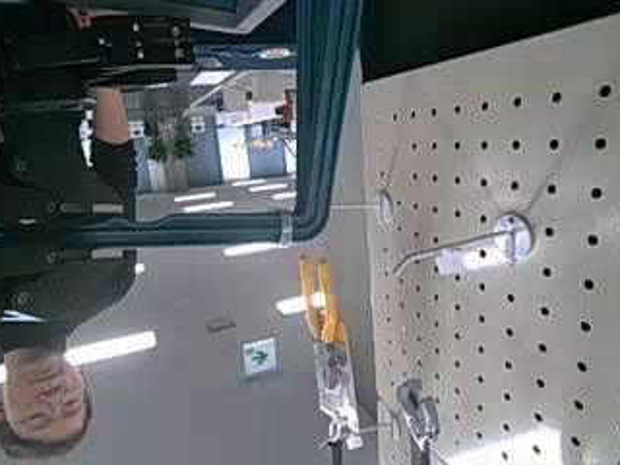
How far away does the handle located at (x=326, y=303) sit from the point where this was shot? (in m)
0.45 m
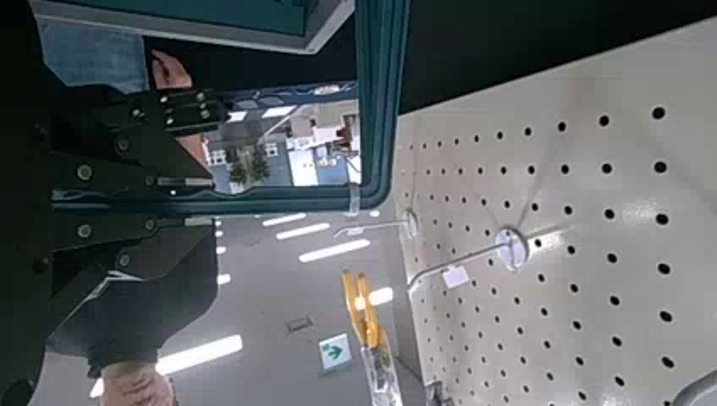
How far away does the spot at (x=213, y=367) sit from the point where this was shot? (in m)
3.38 m
